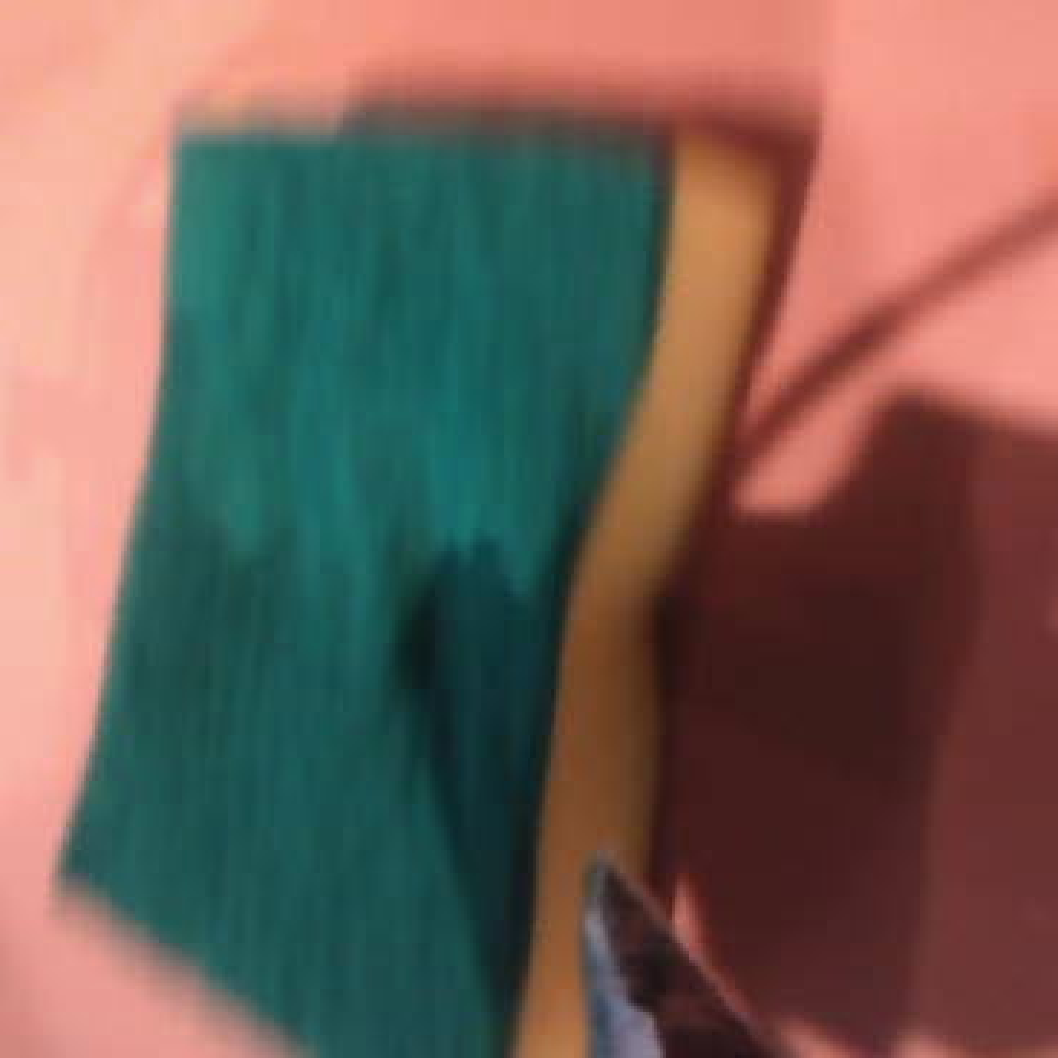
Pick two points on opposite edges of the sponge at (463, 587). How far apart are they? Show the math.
Physical span ≈ 6.8 cm
Edges: (131, 534), (649, 617)
Span in the image = √((649 - 131)² + (617 - 534)²) = 525 px
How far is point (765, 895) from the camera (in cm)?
14.7
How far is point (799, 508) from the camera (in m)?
0.146
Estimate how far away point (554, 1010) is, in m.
0.138
